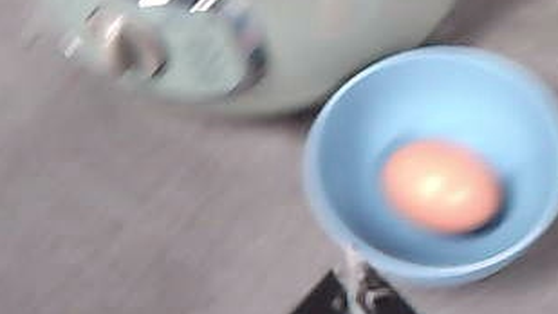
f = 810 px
Query: how wide would u say the egg is
A. 5.3 inches
B. 2.4 inches
Result: B. 2.4 inches
